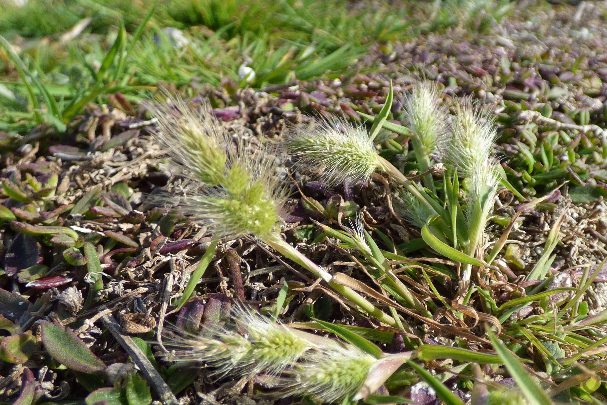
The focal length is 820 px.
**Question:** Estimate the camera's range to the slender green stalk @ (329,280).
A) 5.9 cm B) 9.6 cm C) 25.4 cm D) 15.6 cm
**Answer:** D

